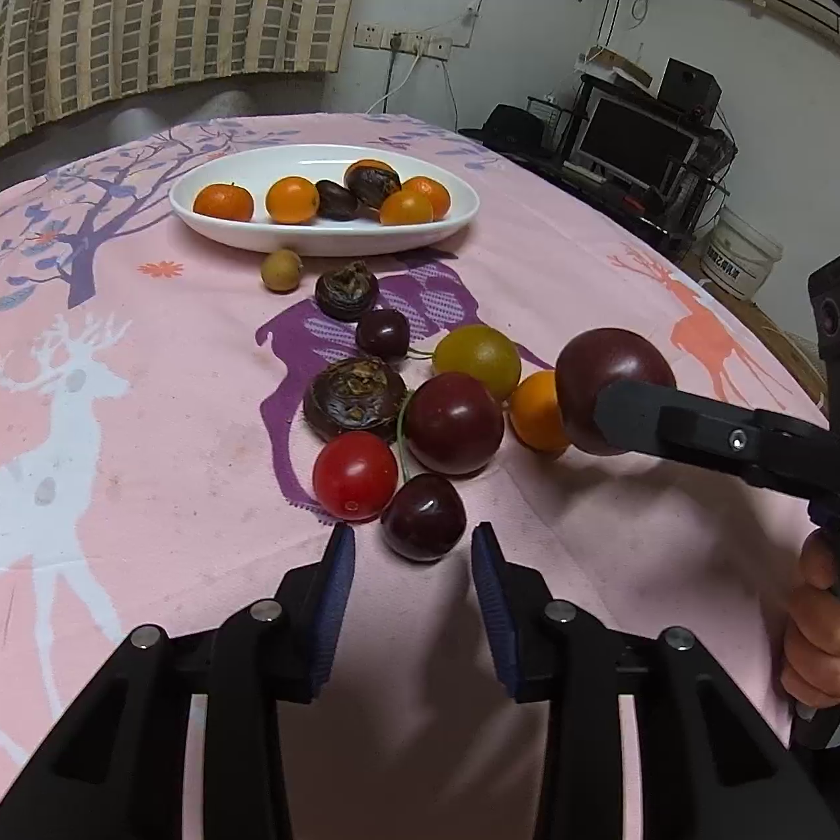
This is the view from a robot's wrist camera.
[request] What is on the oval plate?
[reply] Several small orange fruits and some dark brown items are on the oval plate.
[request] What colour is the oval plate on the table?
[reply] The oval plate is white.
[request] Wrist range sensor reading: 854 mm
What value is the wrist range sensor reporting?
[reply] The wrist range sensor is reporting 854 mm.
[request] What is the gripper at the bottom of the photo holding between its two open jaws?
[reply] Nothing
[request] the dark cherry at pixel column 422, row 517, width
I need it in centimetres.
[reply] Around 2.7 centimetres.
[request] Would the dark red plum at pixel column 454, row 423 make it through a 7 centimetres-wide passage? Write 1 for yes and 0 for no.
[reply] 1
